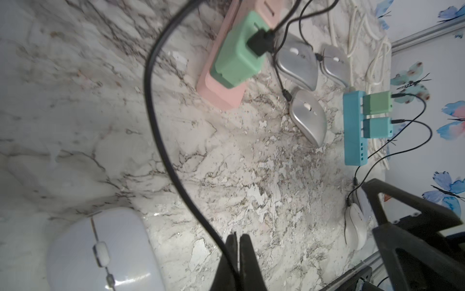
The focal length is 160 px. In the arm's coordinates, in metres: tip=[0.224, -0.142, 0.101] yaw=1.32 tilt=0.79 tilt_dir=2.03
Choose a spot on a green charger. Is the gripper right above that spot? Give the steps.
Green charger: at (236, 60)
Where the gripper would land: (180, 202)
Error right in the image ≈ 0.017 m
Error up in the image ≈ 0.114 m
Image right, in the arm's axes = (cos(yaw), sin(yaw)) = (cos(1.32), sin(1.32)) = (0.248, 0.969)
Image up, in the arm's axes = (-sin(yaw), cos(yaw)) = (-0.969, 0.248)
Move = error right · image right + error up · image up = 0.017 · (0.248, 0.969) + 0.114 · (-0.969, 0.248) = (-0.106, 0.045) m
Goal = tip + move = (0.224, -0.142) + (-0.106, 0.045) = (0.118, -0.097) m
Length of the move = √((-0.106)² + 0.045²) = 0.115 m
Lined up (within 0.02 m)? 0.115 ≥ 0.02, so no
